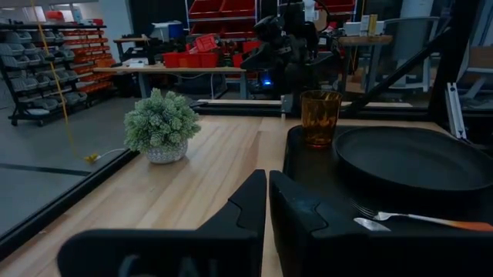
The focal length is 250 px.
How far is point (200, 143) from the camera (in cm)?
59.9
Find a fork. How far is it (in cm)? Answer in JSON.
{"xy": [377, 215], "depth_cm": 34.5}
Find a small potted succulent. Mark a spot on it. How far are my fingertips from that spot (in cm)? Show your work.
Where the fingertips would meet: at (271, 184), depth ≈ 11.0 cm
Small potted succulent: at (162, 125), depth ≈ 44.8 cm
Forward = object depth - fingertip depth = 44.8 - 11.0 = 33.8 cm
Right of the fingertips ≈ -16.5 cm
Down from the fingertips ≈ -4.6 cm
Distance = √(forward² + right² + down²) = √(33.8² + (-16.5)² + (-4.6)²) = 37.9 cm
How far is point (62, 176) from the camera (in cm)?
216.6
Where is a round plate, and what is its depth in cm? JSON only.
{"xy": [411, 157], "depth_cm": 49.0}
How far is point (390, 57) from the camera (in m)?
2.345
